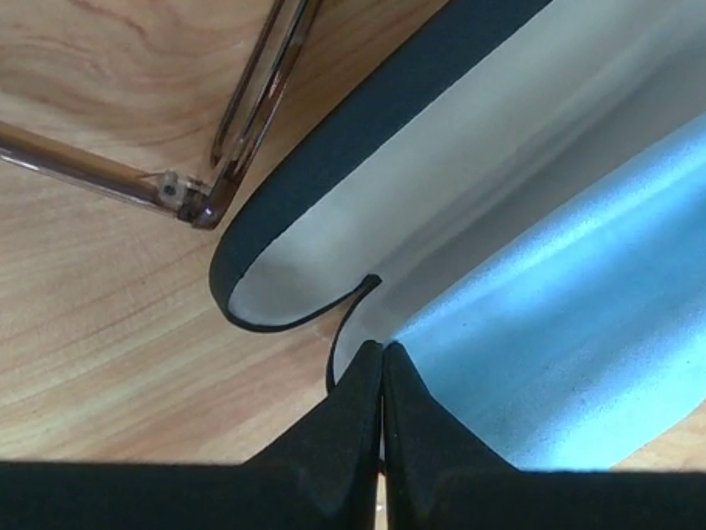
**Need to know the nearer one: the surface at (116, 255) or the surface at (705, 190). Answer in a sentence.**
Looking at the surface at (116, 255) and the surface at (705, 190), what sits nearer the lens is the surface at (705, 190).

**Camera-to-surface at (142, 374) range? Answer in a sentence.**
Looking through the camera, the surface at (142, 374) is about 173 mm away.

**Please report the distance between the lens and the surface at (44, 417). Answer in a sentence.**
The distance between the lens and the surface at (44, 417) is 171 mm.

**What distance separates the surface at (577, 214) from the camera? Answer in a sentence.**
The surface at (577, 214) sits 133 mm from the camera.

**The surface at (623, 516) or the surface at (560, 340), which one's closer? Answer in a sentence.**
In this photo, of the surface at (560, 340) and the surface at (623, 516), the one closer to the camera is the surface at (623, 516).

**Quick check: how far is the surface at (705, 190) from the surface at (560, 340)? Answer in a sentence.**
The segment joining the surface at (705, 190) and the surface at (560, 340) has a length of 43 mm.

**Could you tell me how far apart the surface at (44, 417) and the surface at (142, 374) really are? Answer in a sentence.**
The direct distance between the surface at (44, 417) and the surface at (142, 374) works out to 27 mm.

